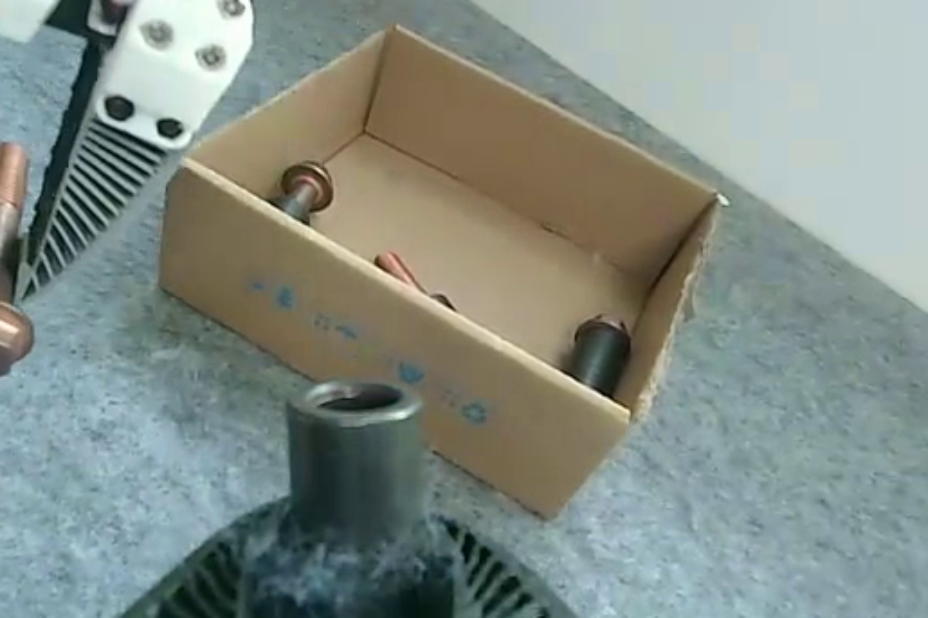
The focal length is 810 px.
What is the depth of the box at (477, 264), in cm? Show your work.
Actual size ≈ 15.7 cm
Edge pixels: (238, 121), (663, 375)
Apparent size = √((663 - 238)² + (375 - 121)²) = 495 px
Depth = focal length · actual size / apparent size = 810 · 15.7 / 495 = 25.7 cm
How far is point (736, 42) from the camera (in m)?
0.432
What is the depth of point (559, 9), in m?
0.490
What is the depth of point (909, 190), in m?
0.406
